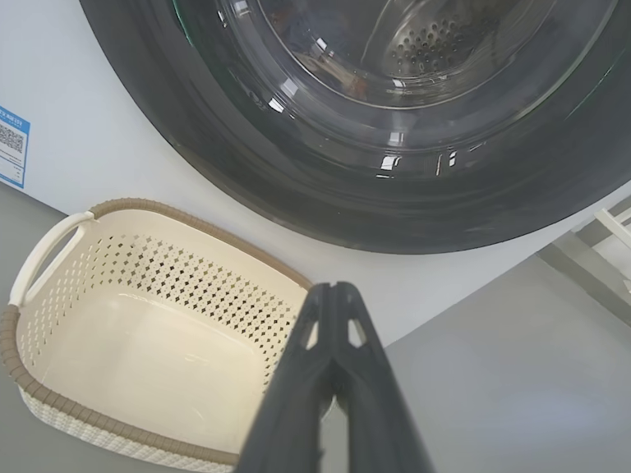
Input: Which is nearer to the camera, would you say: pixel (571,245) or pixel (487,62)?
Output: Pixel (487,62)
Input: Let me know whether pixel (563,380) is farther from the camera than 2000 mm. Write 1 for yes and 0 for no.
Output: 0
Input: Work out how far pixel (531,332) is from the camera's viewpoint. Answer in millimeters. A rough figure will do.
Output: 1059 mm
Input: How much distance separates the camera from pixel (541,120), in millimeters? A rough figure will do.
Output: 313 mm
